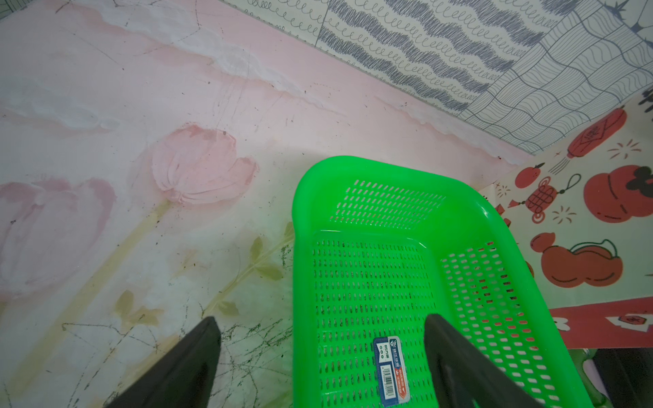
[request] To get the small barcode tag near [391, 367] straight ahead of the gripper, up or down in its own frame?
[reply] Shift down.
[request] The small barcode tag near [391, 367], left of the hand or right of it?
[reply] Right, no doubt.
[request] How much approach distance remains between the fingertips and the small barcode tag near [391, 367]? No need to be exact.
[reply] Around 8 cm to go.
